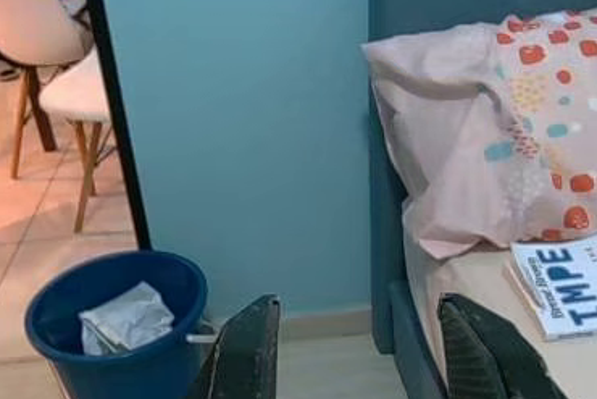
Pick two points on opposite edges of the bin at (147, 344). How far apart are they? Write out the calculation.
Actual size ≈ 24.1 cm
Edges: (65, 390), (200, 315)
Size in the image = sqrt((200 - 65)^2 + (390 - 315)^2) = 154 px
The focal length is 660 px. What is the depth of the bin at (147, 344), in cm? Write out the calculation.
Distance = focal length * actual size / size in the image = 660 * 24.1 / 154 = 103.3 cm
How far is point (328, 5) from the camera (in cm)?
102.1
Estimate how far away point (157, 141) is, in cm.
111.4
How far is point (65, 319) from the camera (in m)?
1.11
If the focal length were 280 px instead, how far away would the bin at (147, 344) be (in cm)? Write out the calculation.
Distance = focal length * actual size / size in the image = 280 * 24.1 / 154 = 43.8 cm
